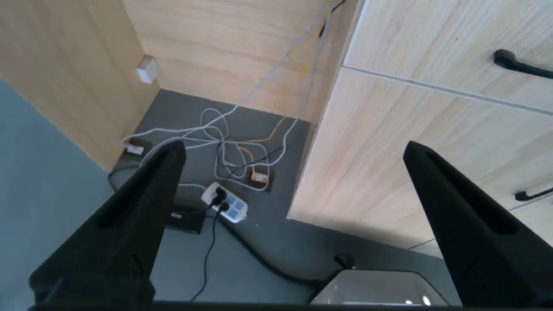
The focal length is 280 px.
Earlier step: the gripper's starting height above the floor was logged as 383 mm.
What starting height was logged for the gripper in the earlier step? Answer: The logged starting height was 383 mm.
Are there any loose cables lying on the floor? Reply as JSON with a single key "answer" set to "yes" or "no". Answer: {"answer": "yes"}
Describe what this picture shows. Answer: Between two black gripper fingers, the camera looks down at a grey floor with tangled cables and plugged-in electrical items, next to light wooden furniture with black handles.
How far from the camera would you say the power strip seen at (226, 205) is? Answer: 101.5 cm
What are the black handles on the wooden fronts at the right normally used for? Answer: Pulling drawers or doors open
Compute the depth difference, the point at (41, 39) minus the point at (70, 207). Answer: -27.4 cm
